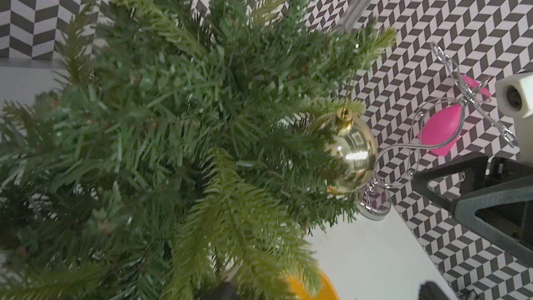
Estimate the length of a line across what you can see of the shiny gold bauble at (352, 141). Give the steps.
Physical size ~ 5.1 cm
Edges: (352, 113), (352, 191)
Size in the image = 191 - 113 = 78 px
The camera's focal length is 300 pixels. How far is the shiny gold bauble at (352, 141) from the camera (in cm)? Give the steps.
Depth = focal length * physical size / size in the image = 300 * 5.1 / 78 = 19.6 cm
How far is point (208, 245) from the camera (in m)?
0.161
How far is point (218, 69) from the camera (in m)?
0.167
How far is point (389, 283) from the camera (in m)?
0.610
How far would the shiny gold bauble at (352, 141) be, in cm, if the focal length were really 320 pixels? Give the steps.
Depth = focal length * physical size / size in the image = 320 * 5.1 / 78 = 20.9 cm
